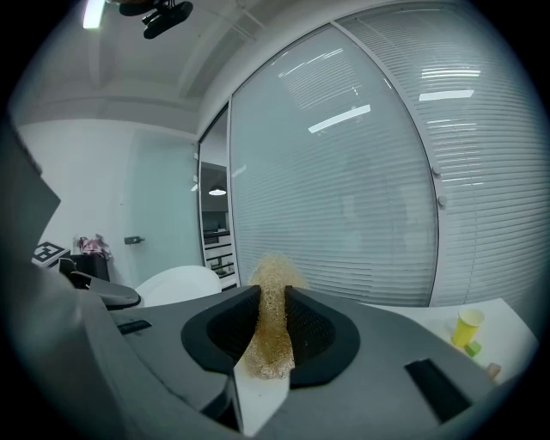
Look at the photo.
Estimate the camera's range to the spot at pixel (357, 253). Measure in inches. 16.4 in
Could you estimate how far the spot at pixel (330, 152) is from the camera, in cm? 46.5 cm
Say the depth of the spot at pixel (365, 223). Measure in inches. 15.7 in
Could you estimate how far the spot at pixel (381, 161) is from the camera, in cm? 34.7 cm
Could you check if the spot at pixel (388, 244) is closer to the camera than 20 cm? No
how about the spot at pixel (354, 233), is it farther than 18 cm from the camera Yes
